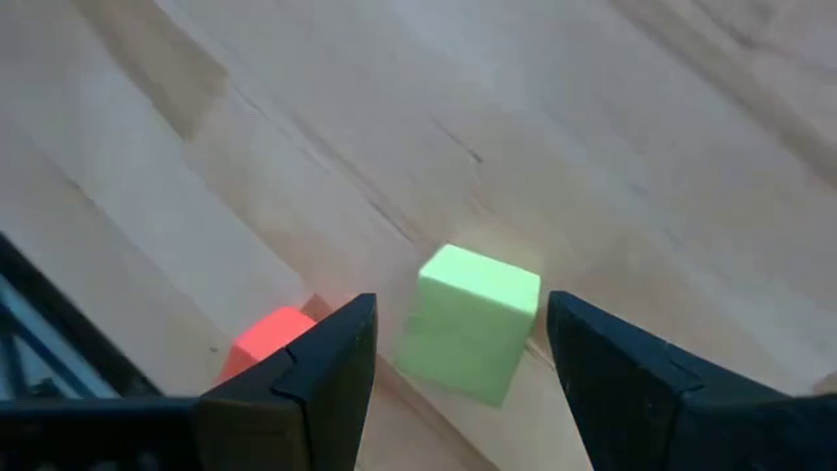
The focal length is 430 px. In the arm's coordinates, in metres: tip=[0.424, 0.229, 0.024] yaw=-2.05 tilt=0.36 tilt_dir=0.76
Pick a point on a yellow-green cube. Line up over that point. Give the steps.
Yellow-green cube: pixel (467, 322)
Going straight down, the gripper lands at: (467, 307)
Error right in the picture ≈ 0.003 m
Error up in the picture ≈ 0.001 m
Picture right, in the arm's axes = (cos(yaw), sin(yaw)) = (cos(-2.05), sin(-2.05)) = (-0.461, -0.887)
Picture up, in the arm's axes = (-sin(yaw), cos(yaw)) = (0.887, -0.461)
Move = error right × picture right + error up × picture up = 0.003 × (-0.461, -0.887) + 0.001 × (0.887, -0.461) = (0.000, -0.003) m
Goal = tip + move = (0.424, 0.229) + (0.000, -0.003) = (0.424, 0.226) m
Length of the move = √(0.000² + (-0.003)²) = 0.003 m
Lined up before the move (within 0.02 m)? 0.003 < 0.02, so yes
